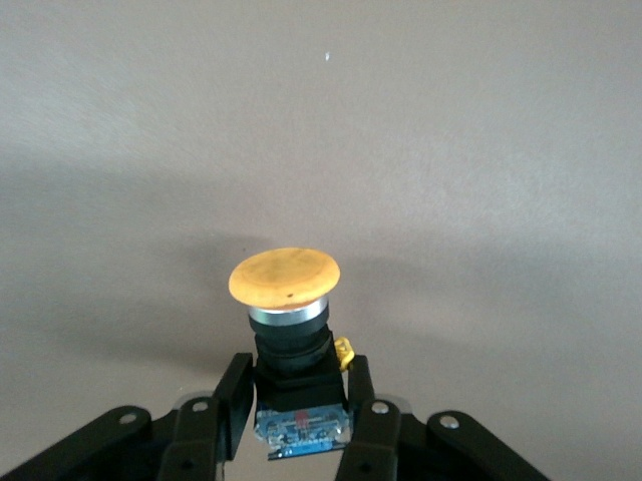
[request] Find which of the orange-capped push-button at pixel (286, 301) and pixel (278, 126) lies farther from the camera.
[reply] Ranking the orange-capped push-button at pixel (286, 301) and pixel (278, 126) by depth, the farther comes out as pixel (278, 126).
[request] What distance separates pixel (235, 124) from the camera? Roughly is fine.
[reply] The camera is separated from pixel (235, 124) by 197 mm.
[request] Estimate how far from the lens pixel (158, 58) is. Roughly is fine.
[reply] Along the camera's viewing axis, pixel (158, 58) is 190 mm out.
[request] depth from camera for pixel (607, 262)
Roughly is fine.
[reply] Seen from the camera, pixel (607, 262) lies at a depth of 225 mm.
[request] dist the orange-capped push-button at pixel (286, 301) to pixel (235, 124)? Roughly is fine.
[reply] The Euclidean distance from the orange-capped push-button at pixel (286, 301) to pixel (235, 124) measures 114 mm.
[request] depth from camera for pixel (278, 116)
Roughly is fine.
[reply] Seen from the camera, pixel (278, 116) lies at a depth of 198 mm.
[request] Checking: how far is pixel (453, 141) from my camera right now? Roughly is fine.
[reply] Seen from the camera, pixel (453, 141) lies at a depth of 207 mm.
